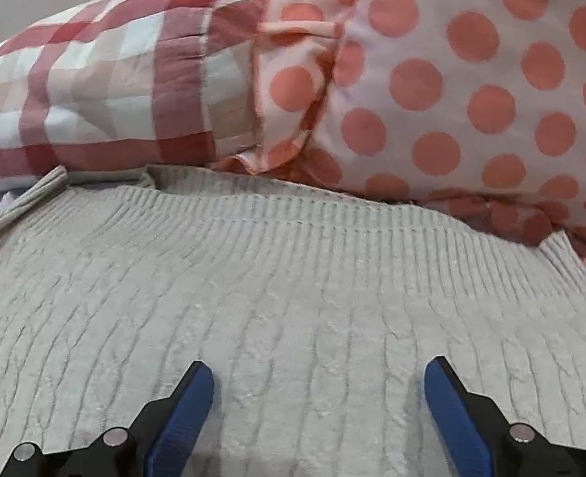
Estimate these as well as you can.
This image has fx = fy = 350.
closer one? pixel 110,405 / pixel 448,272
Pixel 110,405 is closer.

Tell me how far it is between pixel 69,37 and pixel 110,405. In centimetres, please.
They're about 26 cm apart.

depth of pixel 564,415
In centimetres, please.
Pixel 564,415 sits about 9 cm away.

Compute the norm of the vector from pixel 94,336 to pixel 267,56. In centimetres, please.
About 17 cm.

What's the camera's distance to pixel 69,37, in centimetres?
It's roughly 20 cm from the lens.

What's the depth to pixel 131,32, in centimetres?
Pixel 131,32 sits about 18 cm away.

